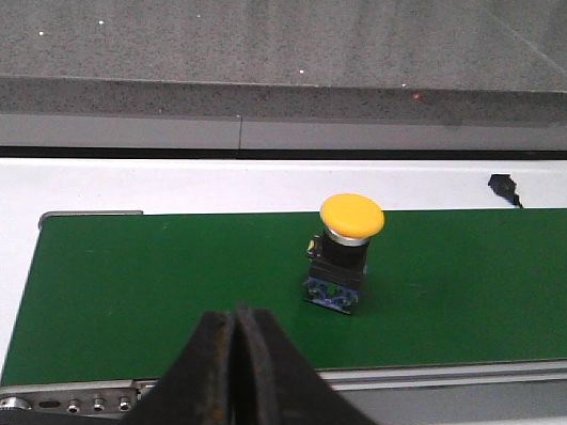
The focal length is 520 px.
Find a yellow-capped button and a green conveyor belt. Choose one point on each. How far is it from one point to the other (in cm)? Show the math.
Yellow-capped button: at (355, 216), depth ≈ 31.7 cm
Green conveyor belt: at (469, 285), depth ≈ 38.1 cm
Difference across the image ≈ 10.9 cm
Depth difference = 38.1 - 31.7 = 6.4 cm
Straight-line distance = √(difference across the image² + depth difference²) = √(10.9² + 6.4²) = 12.6 cm
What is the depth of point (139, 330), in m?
0.334
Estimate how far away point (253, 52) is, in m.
0.604
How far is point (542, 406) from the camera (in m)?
0.387
